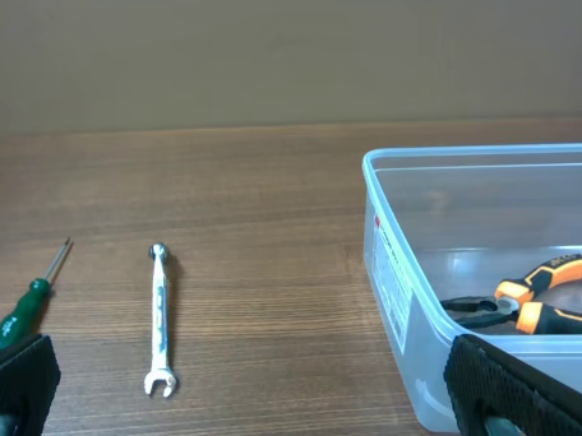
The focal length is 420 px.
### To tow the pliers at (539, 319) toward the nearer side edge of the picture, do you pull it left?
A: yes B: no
B

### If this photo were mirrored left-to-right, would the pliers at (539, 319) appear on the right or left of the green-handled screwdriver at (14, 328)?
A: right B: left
B

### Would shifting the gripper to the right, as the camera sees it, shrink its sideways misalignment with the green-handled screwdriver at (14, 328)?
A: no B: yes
A

